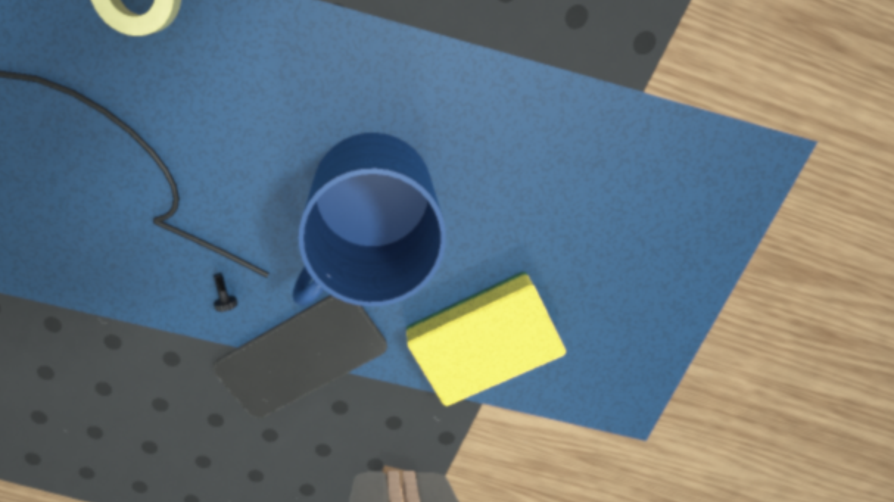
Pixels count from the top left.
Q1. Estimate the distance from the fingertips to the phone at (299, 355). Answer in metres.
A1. Around 0.419 m.

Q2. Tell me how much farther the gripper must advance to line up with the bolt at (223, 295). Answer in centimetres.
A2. Around 38.3 cm.

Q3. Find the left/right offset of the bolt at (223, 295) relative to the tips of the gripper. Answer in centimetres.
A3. 11.4 cm left.

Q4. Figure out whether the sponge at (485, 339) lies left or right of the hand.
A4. Right.

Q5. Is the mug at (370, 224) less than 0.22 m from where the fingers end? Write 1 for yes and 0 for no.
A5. 0

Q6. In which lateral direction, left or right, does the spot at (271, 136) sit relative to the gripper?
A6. Left.

